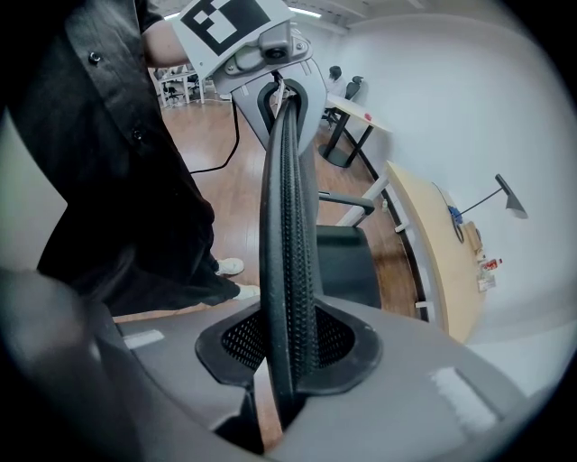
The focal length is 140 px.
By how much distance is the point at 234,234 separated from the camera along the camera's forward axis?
107.7 centimetres

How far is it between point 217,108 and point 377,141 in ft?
10.376

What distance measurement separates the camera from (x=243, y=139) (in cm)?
168.6

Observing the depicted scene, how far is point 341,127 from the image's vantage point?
1585mm

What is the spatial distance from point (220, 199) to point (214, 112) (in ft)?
7.728

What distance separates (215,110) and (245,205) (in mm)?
2604

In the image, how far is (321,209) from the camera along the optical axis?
1.401 meters

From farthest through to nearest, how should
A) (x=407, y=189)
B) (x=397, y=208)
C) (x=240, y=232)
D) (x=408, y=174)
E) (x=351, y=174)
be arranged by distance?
1. (x=351, y=174)
2. (x=397, y=208)
3. (x=240, y=232)
4. (x=408, y=174)
5. (x=407, y=189)

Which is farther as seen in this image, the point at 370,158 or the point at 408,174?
the point at 370,158

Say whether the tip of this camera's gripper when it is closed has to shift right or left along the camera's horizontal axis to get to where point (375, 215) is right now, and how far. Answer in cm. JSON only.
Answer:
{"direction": "right", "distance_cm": 109.5}

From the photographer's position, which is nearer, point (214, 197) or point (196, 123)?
point (214, 197)

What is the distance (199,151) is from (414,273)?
312.1 cm

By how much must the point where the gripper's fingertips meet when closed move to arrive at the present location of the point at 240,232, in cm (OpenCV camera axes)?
(-41.9, -0.8, 98.6)

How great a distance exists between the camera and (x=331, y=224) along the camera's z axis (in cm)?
134.8

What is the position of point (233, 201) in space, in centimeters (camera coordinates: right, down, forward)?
(-53.8, -23.8, 120.9)

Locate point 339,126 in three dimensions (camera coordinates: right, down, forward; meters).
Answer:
(0.664, -1.385, 1.574)

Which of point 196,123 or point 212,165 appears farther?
point 196,123

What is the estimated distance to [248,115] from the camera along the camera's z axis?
117 millimetres

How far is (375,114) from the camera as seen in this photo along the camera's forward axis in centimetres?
171.8

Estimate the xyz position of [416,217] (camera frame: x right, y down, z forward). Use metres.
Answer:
(0.587, -0.047, 0.507)

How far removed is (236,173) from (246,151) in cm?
44.8

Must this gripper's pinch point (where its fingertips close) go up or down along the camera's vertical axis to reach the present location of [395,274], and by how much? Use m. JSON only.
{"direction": "down", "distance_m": 0.478}

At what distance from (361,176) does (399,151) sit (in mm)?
681

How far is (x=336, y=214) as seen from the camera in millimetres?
1423

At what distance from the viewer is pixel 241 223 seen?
1.129 metres

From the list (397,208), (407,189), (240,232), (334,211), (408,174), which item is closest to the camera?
(407,189)

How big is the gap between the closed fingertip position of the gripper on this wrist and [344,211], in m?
1.513
